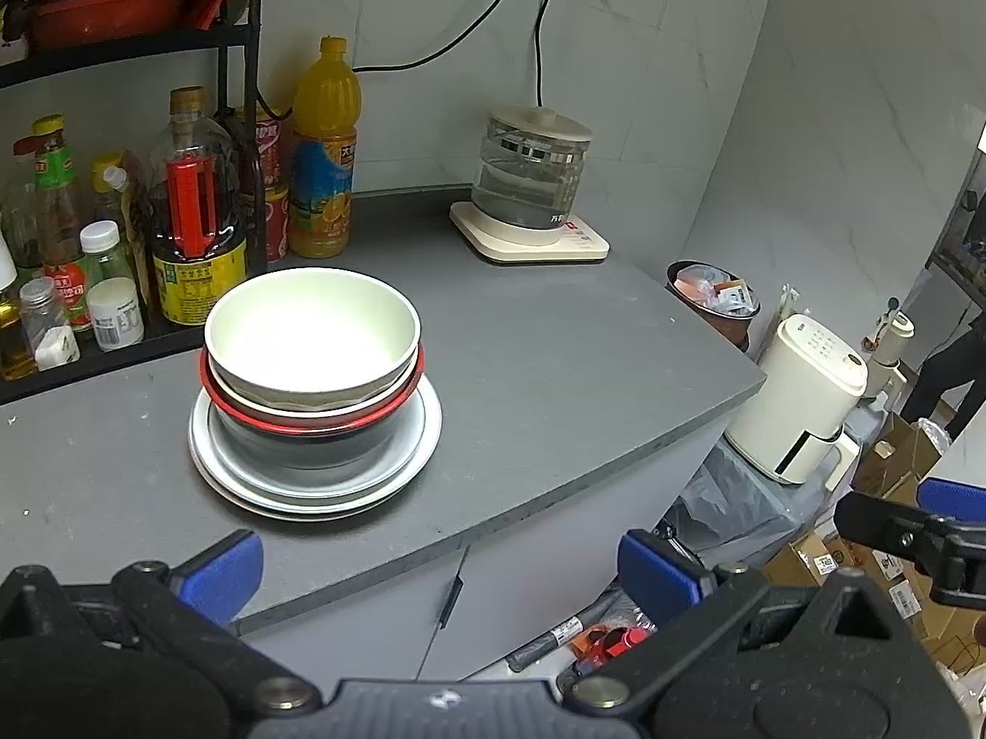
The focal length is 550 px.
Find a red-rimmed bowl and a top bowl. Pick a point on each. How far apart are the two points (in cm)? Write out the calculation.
Red-rimmed bowl: pixel (211, 387), depth ≈ 34.6 cm
Top bowl: pixel (303, 337), depth ≈ 40.6 cm
Offset across the image ≈ 6.4 cm
Depth offset = 40.6 - 34.6 = 6.0 cm
Total distance = √(offset across the image² + depth offset²) = √(6.4² + 6.0²) = 8.8 cm
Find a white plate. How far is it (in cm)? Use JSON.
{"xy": [251, 498], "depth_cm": 36.4}
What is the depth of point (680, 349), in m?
0.667
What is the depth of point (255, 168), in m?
0.440
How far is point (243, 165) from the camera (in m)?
0.457
